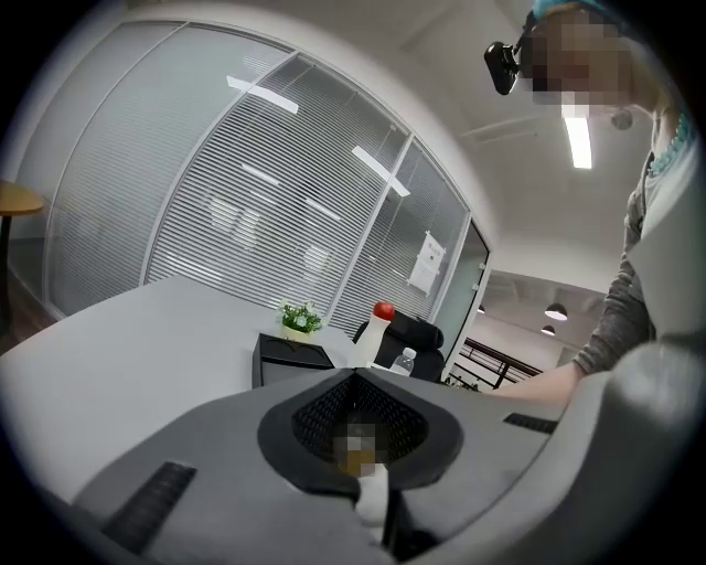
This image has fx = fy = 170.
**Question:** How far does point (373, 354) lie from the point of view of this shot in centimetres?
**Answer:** 61.0

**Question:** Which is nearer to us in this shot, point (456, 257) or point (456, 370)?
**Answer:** point (456, 257)

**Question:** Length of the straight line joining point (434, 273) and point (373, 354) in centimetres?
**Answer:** 121.4

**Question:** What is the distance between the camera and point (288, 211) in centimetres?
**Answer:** 85.7

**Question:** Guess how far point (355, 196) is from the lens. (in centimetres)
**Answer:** 102.1

